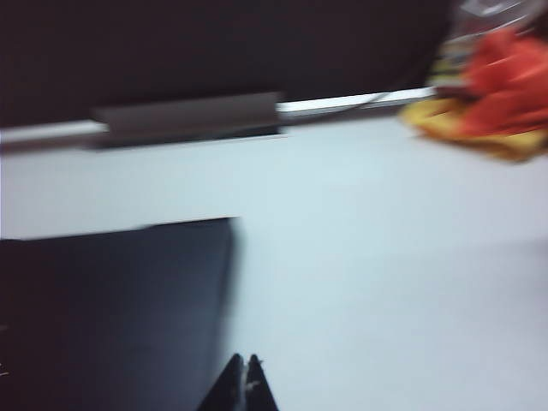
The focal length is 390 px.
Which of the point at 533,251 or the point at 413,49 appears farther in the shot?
the point at 413,49

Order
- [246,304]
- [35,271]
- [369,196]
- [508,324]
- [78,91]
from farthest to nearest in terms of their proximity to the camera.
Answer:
[78,91]
[369,196]
[35,271]
[246,304]
[508,324]

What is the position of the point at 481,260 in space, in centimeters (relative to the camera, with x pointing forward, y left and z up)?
(34.3, -17.7, -4.9)

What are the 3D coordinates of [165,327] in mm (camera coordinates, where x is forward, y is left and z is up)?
(292, 85, -92)

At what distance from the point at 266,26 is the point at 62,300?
1.898 ft

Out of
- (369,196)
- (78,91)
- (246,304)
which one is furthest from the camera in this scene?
(78,91)

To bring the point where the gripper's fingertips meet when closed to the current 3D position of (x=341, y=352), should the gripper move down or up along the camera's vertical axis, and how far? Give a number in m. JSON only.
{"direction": "down", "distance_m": 0.067}

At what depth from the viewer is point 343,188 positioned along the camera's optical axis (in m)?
0.492

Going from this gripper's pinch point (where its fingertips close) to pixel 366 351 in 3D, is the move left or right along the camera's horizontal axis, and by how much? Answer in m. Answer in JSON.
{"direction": "right", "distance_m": 0.070}

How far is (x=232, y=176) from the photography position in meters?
0.565

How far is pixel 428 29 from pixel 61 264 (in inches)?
27.80

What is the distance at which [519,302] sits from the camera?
0.295 m

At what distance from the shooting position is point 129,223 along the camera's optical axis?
1.567 feet

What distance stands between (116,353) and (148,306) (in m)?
0.046

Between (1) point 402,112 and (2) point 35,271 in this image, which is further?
(1) point 402,112

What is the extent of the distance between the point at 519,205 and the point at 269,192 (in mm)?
284

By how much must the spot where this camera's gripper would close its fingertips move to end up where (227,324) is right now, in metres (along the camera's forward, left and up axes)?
(0.214, 0.032, -0.058)

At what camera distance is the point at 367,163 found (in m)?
0.552

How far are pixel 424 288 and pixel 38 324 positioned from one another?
1.024ft

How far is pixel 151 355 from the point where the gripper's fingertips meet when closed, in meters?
0.203

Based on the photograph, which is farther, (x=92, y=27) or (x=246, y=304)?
(x=92, y=27)

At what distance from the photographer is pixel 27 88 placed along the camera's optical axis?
0.775 metres

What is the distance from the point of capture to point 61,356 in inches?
10.99

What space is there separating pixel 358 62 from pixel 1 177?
67.5 cm

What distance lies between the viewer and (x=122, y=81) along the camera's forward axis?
0.764 meters

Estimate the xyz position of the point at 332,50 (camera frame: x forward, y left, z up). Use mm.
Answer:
(737, -101, 291)

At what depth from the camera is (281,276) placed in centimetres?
35.4
